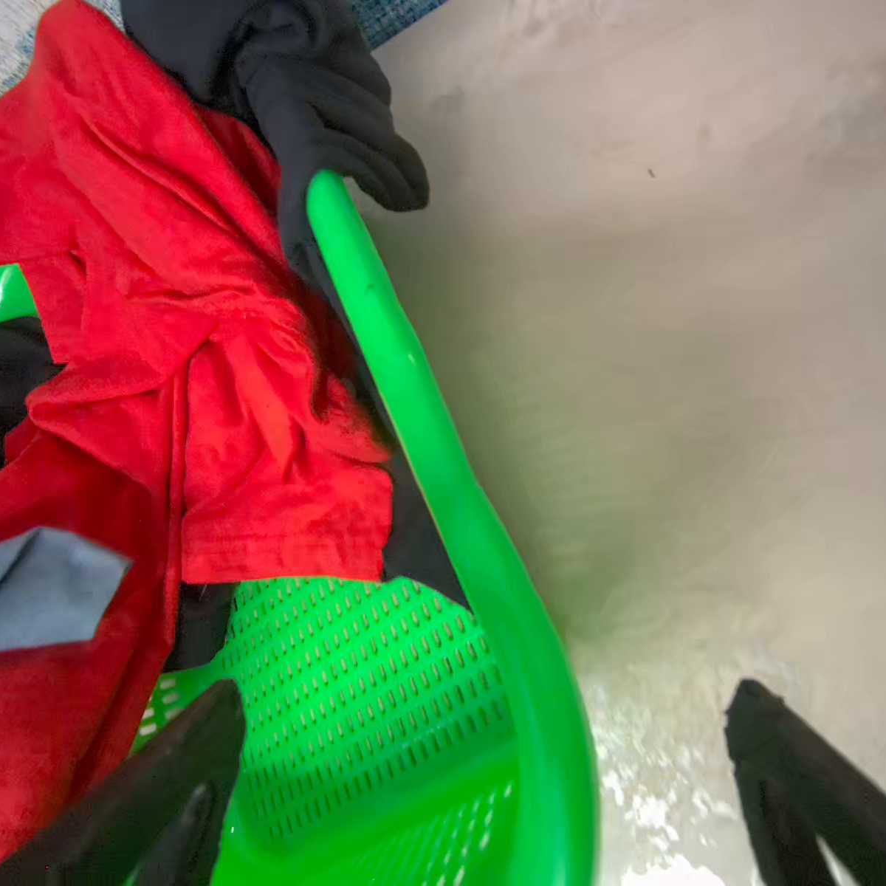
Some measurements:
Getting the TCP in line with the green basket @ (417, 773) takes 28 mm to the left and 129 mm down.
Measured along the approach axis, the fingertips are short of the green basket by 69 mm.
